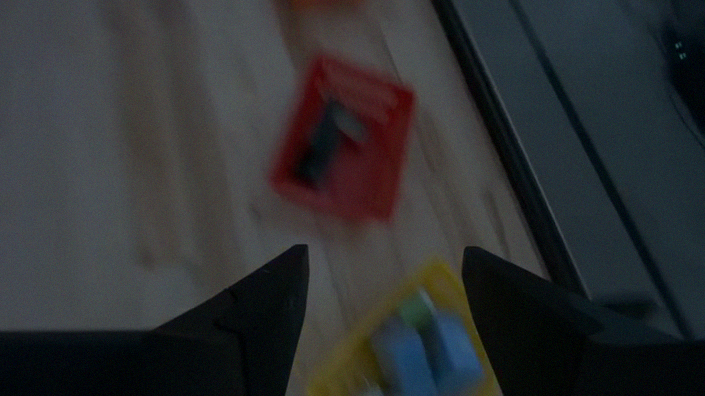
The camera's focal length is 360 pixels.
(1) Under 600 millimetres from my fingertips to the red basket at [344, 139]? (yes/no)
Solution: yes
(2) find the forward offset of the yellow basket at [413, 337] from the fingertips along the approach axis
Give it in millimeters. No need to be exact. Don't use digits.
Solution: one hundred thirty-four millimetres
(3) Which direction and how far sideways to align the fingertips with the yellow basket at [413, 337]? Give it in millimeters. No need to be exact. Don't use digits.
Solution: thirty-eight millimetres to the right
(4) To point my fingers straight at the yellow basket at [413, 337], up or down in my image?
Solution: down
